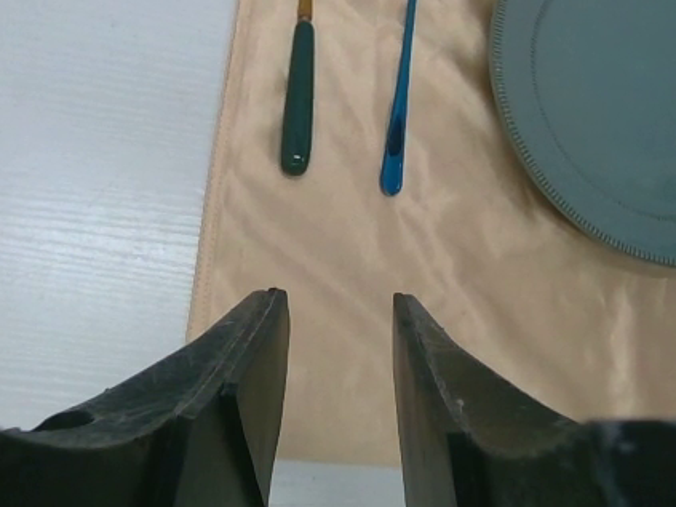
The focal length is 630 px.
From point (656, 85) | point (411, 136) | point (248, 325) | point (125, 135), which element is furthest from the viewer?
point (656, 85)

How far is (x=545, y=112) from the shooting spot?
1.118ft

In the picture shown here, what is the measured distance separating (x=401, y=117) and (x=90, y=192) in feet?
0.523

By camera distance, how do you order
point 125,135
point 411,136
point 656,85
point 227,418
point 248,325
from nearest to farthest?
point 227,418 → point 248,325 → point 125,135 → point 411,136 → point 656,85

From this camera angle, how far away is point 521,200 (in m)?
0.337

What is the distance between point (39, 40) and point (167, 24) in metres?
0.061

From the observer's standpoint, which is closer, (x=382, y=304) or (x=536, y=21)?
(x=382, y=304)

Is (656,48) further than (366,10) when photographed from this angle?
Yes

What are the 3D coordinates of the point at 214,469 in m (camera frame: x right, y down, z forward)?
(-0.015, 0.027, 0.079)

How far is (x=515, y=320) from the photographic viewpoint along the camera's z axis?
0.328m

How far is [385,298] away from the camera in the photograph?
0.316 meters

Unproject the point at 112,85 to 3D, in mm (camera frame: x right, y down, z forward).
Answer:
(-110, -82, 305)

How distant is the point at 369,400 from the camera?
0.308 metres

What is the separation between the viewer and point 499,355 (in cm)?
32.4

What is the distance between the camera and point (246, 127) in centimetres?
31.3

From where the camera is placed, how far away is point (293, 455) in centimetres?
29.8

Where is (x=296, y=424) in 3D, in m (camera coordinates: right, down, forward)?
(-0.019, 0.081, 0.299)

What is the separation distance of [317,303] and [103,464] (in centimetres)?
26.0

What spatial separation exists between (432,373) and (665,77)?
348 mm

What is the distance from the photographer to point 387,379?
31.1 centimetres

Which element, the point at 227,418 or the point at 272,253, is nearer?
the point at 227,418

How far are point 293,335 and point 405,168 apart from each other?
0.339 ft
